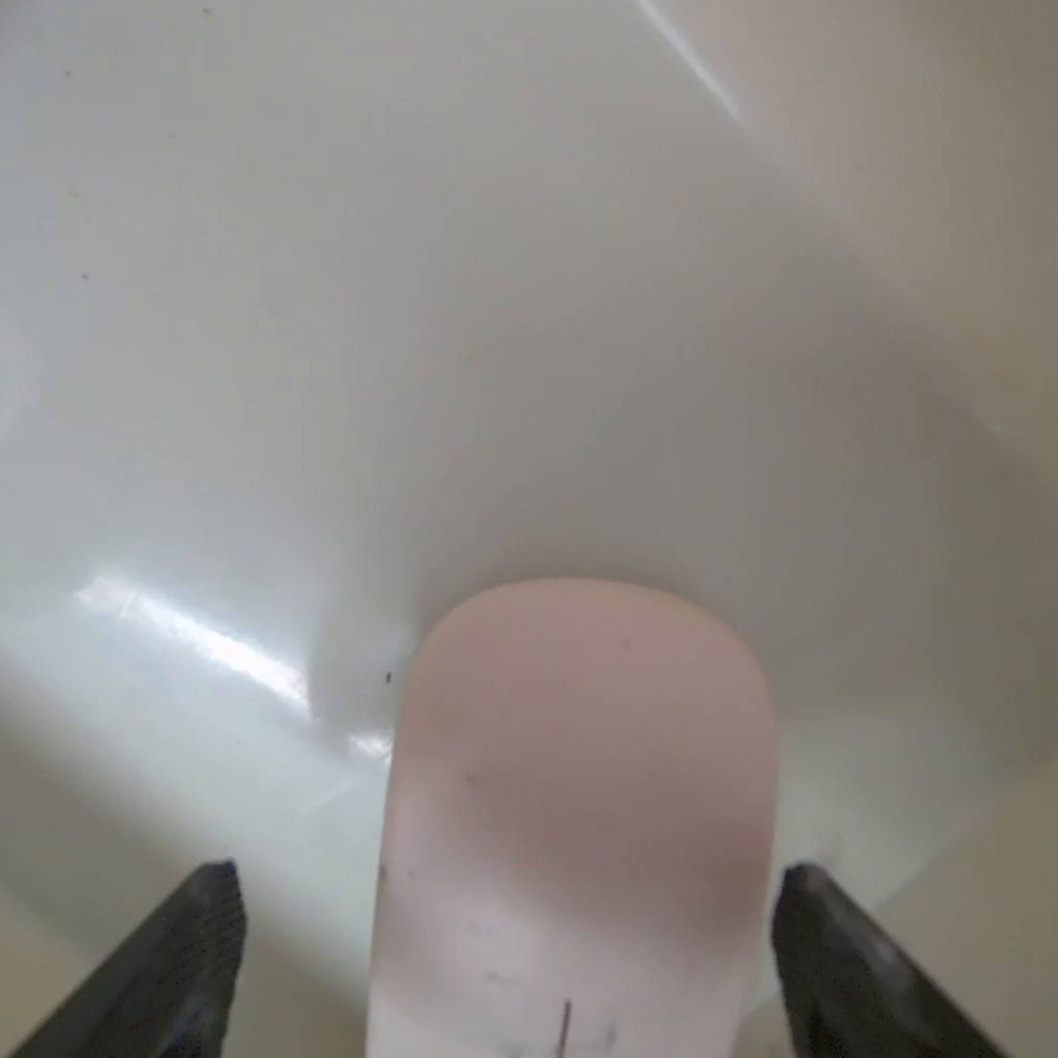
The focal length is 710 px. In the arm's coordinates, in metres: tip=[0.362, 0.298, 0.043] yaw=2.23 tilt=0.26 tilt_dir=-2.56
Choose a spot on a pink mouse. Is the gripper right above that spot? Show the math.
Pink mouse: pixel (575, 836)
Where the gripper would land: (509, 912)
Gap right in the image ~ 0.009 m
Gap up in the image ~ 0.008 m
Image right, in the arm's axes = (cos(yaw), sin(yaw)) = (cos(2.23), sin(2.23)) = (-0.612, 0.790)
Image up, in the arm's axes = (-sin(yaw), cos(yaw)) = (-0.790, -0.612)
Move = gap right * image right + gap up * image up = 0.009 * (-0.612, 0.790) + 0.008 * (-0.790, -0.612) = (-0.012, 0.002) m
Goal = tip + move = (0.362, 0.298) + (-0.012, 0.002) = (0.350, 0.300) m
Length of the move = sqrt((-0.012)**2 + 0.002**2) = 0.012 m
Lined up (within 0.02 m)? 0.012 < 0.02, so yes
